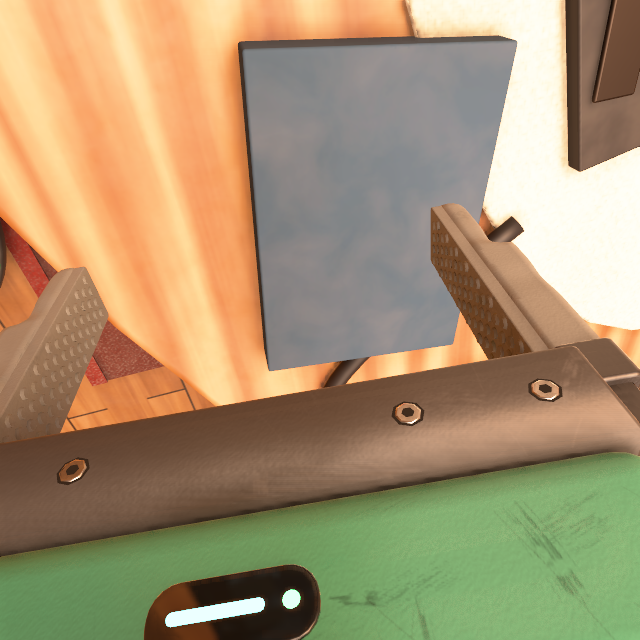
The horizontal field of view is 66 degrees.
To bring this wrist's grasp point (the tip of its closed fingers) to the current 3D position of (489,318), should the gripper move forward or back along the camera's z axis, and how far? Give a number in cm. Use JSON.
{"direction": "back", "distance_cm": 4.4}

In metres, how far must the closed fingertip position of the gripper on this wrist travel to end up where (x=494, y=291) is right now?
0.077

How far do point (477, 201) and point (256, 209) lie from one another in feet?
0.504

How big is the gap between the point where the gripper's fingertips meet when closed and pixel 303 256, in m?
0.177

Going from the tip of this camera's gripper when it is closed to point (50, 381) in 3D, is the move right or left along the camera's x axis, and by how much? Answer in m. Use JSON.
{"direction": "left", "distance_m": 0.050}

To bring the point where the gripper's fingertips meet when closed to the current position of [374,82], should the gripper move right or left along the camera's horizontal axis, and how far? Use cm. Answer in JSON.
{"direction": "right", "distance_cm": 5.0}

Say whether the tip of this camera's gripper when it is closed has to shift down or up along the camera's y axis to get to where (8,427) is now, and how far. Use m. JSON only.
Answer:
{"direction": "down", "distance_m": 0.042}

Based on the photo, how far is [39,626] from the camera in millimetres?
55

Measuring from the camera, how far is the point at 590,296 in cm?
45.5

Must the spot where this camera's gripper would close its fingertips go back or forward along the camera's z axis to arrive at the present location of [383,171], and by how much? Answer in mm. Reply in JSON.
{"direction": "forward", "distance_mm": 151}

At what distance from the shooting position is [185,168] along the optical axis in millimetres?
314

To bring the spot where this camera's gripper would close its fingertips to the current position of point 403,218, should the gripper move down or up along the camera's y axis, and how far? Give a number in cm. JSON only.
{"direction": "up", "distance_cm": 5.1}

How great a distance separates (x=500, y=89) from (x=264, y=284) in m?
0.194

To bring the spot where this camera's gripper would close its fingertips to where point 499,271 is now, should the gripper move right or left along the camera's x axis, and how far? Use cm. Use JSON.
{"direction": "right", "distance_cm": 6.3}

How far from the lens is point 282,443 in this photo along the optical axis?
0.072m

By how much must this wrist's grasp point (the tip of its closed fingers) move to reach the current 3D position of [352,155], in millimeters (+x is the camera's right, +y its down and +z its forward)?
(38, -83, 141)

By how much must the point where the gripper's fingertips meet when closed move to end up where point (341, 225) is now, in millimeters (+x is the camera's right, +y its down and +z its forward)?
(33, -45, 168)

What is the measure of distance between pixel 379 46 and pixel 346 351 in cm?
21.9

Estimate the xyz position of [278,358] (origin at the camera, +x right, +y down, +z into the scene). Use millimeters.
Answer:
(-33, 30, 388)

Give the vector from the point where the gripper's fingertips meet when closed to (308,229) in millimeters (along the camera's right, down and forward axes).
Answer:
(11, -41, 164)
